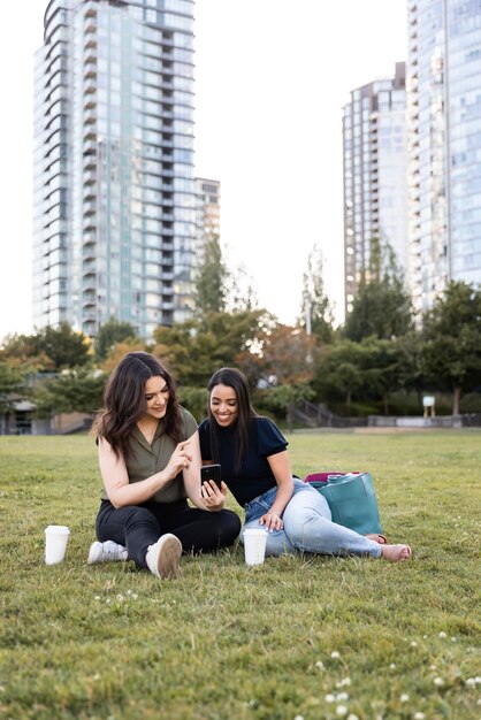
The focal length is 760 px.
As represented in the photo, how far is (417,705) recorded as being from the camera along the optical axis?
8.04 feet

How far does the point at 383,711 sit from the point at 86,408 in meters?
41.1

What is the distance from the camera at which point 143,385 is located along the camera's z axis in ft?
15.9

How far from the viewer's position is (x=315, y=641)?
3033 millimetres

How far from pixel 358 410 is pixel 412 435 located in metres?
19.8

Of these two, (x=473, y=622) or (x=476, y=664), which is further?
(x=473, y=622)

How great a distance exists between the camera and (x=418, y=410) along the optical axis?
5050 centimetres

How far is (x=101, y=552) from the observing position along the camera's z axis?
15.5 feet

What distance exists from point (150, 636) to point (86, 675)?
47 centimetres

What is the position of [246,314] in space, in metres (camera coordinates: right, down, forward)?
(0.36, -2.59, 43.53)

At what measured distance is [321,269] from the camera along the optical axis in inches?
2323

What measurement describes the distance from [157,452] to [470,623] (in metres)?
2.35

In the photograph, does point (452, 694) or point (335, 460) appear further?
point (335, 460)

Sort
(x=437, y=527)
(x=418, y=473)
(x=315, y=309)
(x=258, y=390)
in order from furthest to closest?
(x=315, y=309) > (x=258, y=390) > (x=418, y=473) > (x=437, y=527)

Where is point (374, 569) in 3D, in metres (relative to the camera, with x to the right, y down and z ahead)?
(0.78, 1.22, 4.43)

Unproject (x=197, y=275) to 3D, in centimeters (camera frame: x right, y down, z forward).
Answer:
(-342, -669, 6038)

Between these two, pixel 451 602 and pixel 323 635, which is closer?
pixel 323 635

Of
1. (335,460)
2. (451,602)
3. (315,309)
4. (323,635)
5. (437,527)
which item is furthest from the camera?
(315,309)

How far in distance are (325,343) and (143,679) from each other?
50100 mm

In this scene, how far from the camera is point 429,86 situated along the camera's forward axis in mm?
78188

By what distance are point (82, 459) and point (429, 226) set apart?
67.6 meters

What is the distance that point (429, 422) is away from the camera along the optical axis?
131 feet

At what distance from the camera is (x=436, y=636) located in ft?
10.4
